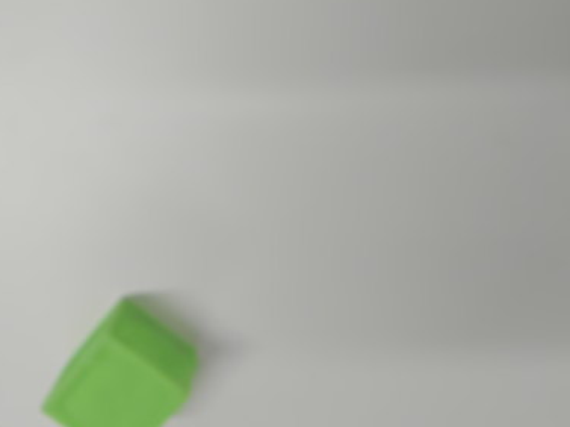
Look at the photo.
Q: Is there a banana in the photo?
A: No
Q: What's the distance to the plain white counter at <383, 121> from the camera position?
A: 16.1 in
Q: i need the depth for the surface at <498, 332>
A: 17.1 in
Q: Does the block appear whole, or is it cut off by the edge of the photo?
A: Cut off by the edge
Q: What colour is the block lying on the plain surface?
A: Bright green
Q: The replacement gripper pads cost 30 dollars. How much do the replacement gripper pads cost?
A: 30 dollars
